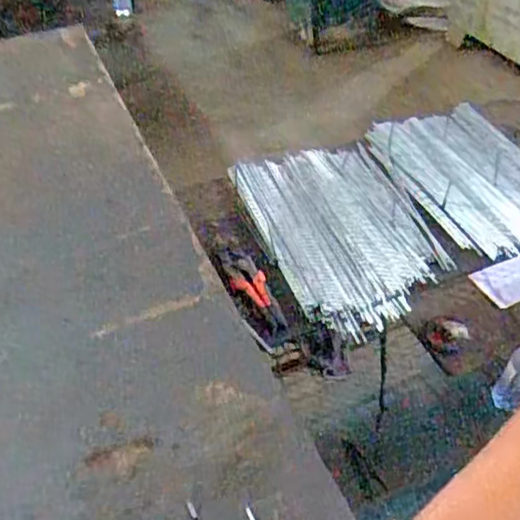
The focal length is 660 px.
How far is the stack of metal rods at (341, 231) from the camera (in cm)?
104.2
